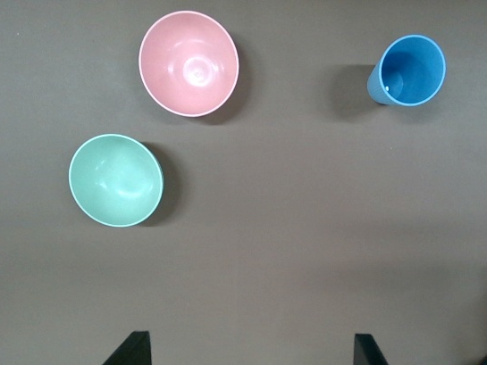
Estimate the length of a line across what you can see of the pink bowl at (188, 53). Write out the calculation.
Real size ≈ 13.5 cm
Edges: (138, 63), (238, 63)
Size in pixels = 238 - 138 = 100 px
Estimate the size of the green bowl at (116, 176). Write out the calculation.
Real size ≈ 13.1 cm
Edges: (69, 180), (163, 180)
Size in pixels = 163 - 69 = 94 px
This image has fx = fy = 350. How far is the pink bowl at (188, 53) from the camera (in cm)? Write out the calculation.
Distance = focal length · real size / size in pixels = 350 · 13.5 / 100 = 47.2 cm
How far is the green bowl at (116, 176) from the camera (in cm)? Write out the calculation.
Distance = focal length · real size / size in pixels = 350 · 13.1 / 94 = 48.8 cm
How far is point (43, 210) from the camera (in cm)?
55.8
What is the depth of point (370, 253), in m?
0.58
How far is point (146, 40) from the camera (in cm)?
46.0
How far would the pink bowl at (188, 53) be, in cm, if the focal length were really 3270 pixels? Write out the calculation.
Distance = focal length · real size / size in pixels = 3270 · 13.5 / 100 = 441.4 cm
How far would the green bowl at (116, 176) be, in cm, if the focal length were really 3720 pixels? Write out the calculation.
Distance = focal length · real size / size in pixels = 3720 · 13.1 / 94 = 518.4 cm
